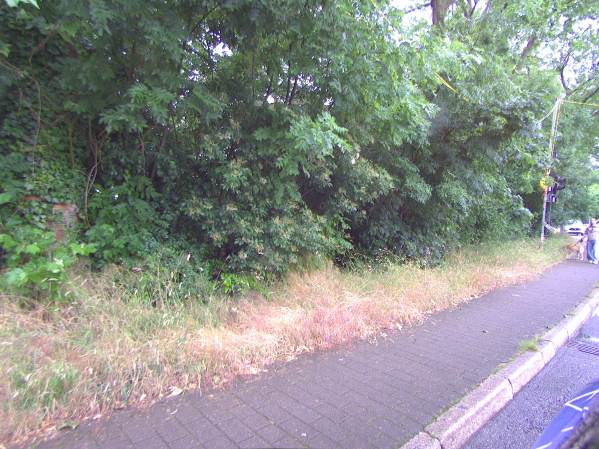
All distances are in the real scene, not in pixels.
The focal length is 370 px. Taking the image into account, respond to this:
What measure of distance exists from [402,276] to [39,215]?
521 centimetres

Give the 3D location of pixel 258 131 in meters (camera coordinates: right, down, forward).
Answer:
(-0.49, -1.06, 4.35)

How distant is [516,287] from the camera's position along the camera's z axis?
8015mm

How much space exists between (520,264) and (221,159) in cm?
881

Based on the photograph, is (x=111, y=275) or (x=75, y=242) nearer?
(x=75, y=242)

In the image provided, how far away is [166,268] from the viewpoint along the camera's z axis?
4239 millimetres

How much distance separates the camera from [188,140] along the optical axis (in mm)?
4662

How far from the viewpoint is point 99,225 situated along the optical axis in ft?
13.0

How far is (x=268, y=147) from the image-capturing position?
447 centimetres

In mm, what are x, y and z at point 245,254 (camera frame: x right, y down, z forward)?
(-719, 383, 4839)

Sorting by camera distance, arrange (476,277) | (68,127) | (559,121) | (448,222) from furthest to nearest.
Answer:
(559,121) > (448,222) > (476,277) > (68,127)

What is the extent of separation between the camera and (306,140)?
3.65 meters

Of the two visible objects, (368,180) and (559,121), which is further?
(559,121)

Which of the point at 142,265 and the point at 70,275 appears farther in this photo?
the point at 142,265

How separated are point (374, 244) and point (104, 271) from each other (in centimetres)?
586

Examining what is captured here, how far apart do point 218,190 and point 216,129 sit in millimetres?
755

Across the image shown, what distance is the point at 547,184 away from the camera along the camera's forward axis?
15.1 metres

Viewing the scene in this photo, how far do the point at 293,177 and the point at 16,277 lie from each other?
3.56 meters

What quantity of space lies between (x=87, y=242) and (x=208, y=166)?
1639 mm

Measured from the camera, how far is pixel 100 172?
4237mm

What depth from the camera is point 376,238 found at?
841 centimetres

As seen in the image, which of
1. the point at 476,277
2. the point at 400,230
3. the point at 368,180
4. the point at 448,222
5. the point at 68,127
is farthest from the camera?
the point at 448,222

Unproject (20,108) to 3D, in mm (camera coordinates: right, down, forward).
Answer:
(-2810, -1125, 3572)
